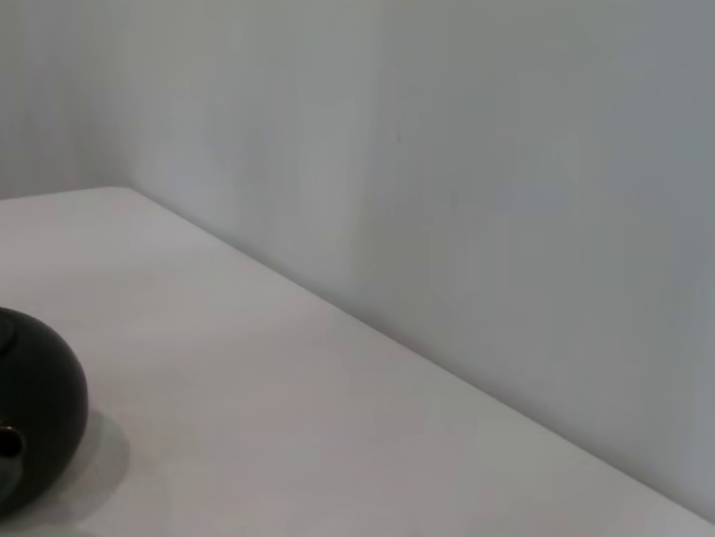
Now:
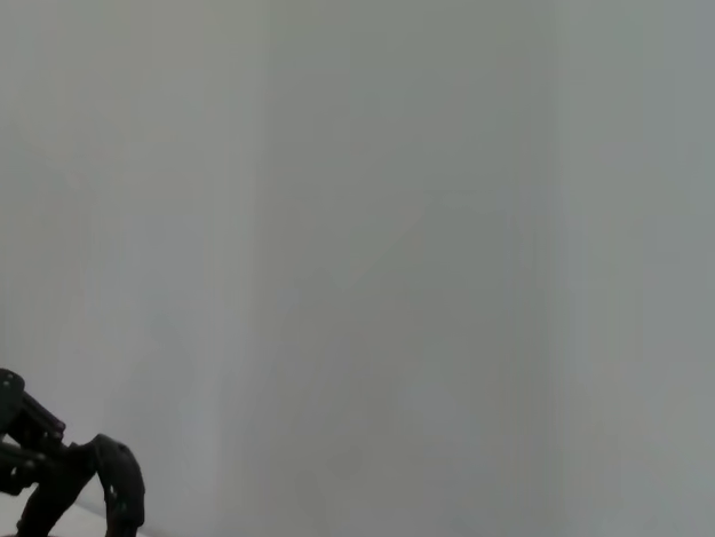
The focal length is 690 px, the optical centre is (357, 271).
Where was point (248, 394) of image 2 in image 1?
[356, 130]
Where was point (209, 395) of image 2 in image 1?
[314, 127]
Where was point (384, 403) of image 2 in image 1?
[510, 155]
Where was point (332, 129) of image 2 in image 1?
out of view
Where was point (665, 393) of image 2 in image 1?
out of view
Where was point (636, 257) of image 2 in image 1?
out of view
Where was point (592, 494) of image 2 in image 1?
out of view
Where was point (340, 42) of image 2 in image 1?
out of view
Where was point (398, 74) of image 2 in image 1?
out of view
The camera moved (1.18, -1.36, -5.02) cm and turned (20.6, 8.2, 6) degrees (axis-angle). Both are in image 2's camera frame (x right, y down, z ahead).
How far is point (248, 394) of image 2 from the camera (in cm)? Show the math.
Same point in image 1: (356, 130)
Lens distortion: small
Corrected for the turn = (356, 130) rotated by (-20.6, -8.2, -6) degrees = (254, 387)
Disparity in y = 387 - 394 = -7 px, too small to triangulate
Depth by eye ≈ 54.5 cm
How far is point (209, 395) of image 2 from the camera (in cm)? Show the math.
Same point in image 1: (314, 127)
Lens distortion: small
Corrected for the turn = (314, 127) rotated by (-20.6, -8.2, -6) degrees = (211, 388)
Disparity in y = 388 - 395 = -7 px, too small to triangulate
Depth by eye ≈ 57.4 cm
